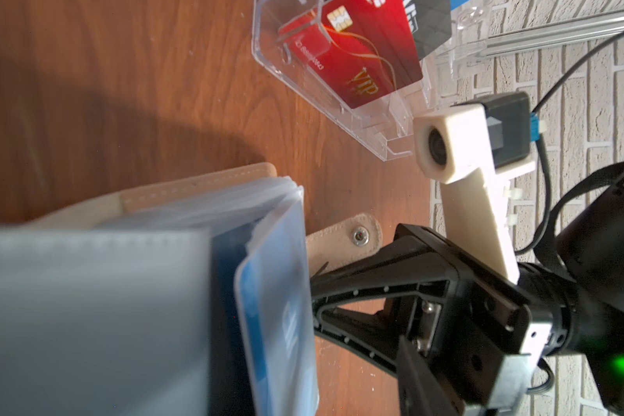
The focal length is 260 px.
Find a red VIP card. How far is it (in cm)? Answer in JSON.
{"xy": [360, 53], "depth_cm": 14.2}
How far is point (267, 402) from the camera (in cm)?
6.6
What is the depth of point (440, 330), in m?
0.14
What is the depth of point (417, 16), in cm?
14.3
